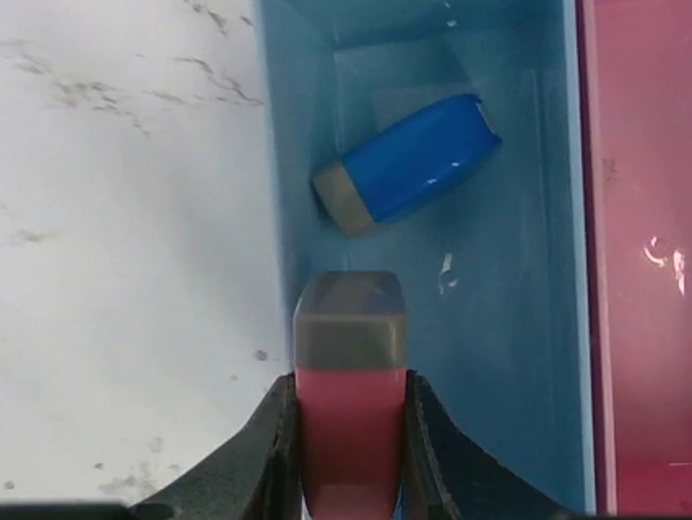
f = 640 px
- Which of these two is further from the camera: the spot at pixel (655, 413), the spot at pixel (257, 494)?
= spot at pixel (655, 413)
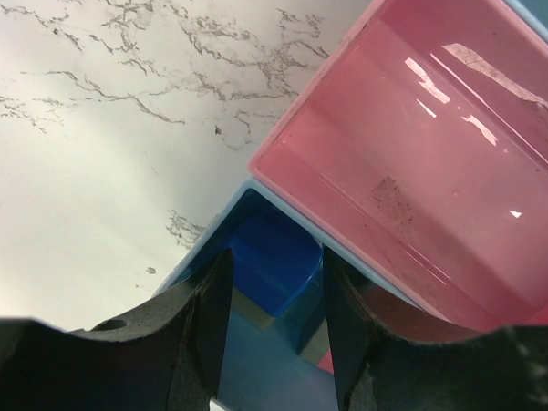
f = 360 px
- Which of these two is further from the camera: the spot at pixel (543, 82), the spot at pixel (95, 320)?
= spot at pixel (95, 320)
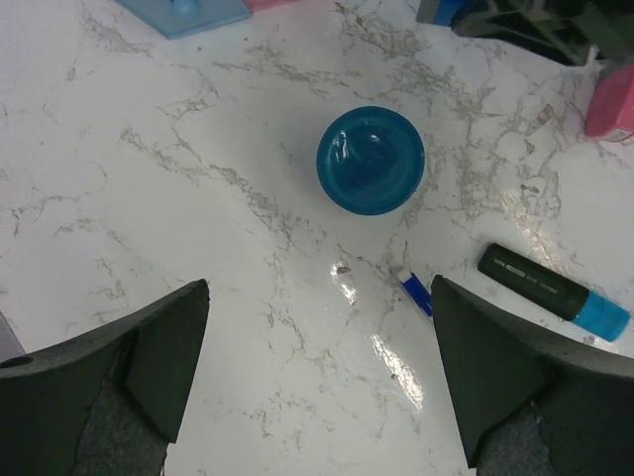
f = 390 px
- Which of these two is further from the camera: the spot at pixel (69, 434), the spot at pixel (232, 374)?
= spot at pixel (232, 374)
